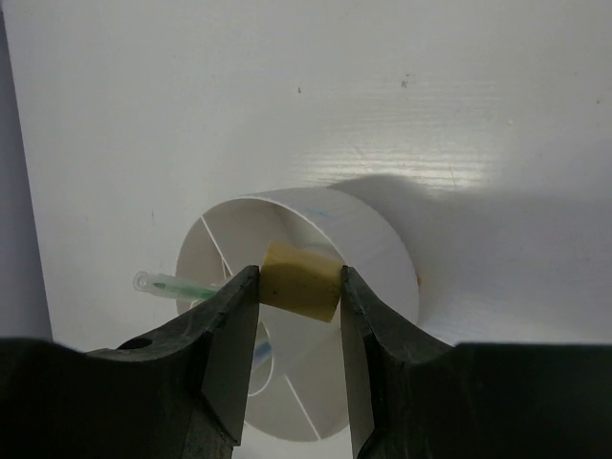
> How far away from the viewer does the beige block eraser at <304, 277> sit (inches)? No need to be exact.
6
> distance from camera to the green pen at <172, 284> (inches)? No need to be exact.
6
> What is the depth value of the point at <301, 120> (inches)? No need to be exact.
11
